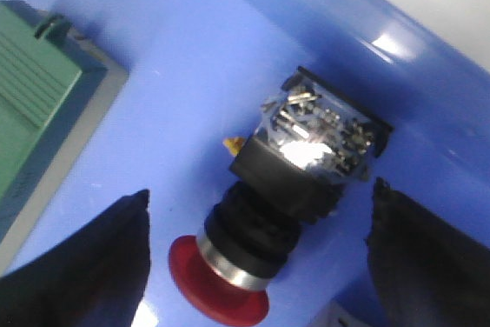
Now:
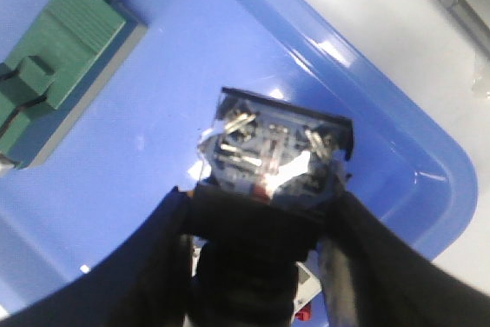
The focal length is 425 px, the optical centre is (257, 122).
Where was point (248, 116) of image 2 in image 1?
moved
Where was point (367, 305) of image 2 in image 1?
on the gripper
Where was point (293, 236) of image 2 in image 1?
on the gripper
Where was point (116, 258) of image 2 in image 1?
on the gripper
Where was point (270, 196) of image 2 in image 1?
moved
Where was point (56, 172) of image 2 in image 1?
hidden
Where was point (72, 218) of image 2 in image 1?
out of view
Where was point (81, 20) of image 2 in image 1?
[14, 75]
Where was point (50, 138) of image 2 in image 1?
out of view
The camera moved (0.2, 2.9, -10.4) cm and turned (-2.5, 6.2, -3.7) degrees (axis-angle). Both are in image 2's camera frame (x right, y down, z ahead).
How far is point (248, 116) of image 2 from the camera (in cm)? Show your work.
In image 1: it moved, so can't triangulate
Depth ≈ 11.1 cm
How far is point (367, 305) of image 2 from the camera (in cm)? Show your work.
In image 1: it moves with the camera, so can't triangulate
Depth ≈ 8.2 cm
